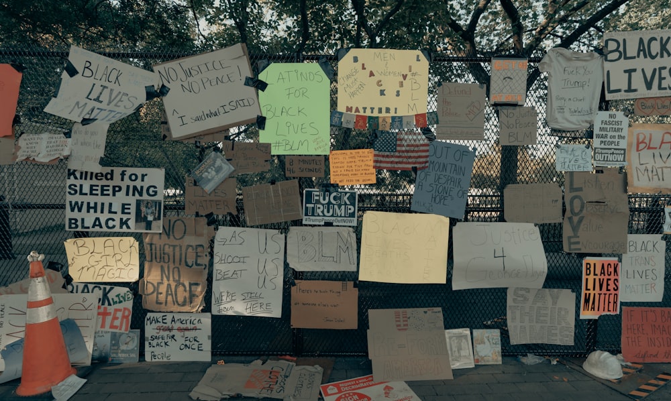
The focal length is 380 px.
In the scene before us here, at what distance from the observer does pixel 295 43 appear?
35.4 ft

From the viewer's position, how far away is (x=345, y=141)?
381 cm

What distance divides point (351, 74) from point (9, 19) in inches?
392

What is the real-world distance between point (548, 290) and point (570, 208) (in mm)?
881

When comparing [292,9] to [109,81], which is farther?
[292,9]

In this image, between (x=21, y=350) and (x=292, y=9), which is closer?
(x=21, y=350)

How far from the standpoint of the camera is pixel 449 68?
12.8ft

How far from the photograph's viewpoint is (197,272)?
384cm

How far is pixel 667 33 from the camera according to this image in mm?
3660

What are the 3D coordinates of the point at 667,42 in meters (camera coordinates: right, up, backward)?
(3.24, 1.54, -3.66)

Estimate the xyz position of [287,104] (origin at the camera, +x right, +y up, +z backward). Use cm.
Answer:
(-47, 94, -366)

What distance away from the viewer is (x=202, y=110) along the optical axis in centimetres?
365

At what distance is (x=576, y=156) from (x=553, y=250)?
1044mm

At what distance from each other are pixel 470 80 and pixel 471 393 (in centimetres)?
304

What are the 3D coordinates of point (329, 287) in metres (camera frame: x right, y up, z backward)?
(-0.07, -0.90, -3.88)

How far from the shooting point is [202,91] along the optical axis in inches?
143

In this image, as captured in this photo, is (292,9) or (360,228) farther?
(292,9)

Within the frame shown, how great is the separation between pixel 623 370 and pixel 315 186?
12.1 ft

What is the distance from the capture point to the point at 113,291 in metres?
3.85

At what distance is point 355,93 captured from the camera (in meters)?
3.65

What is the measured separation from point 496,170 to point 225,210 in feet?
9.13
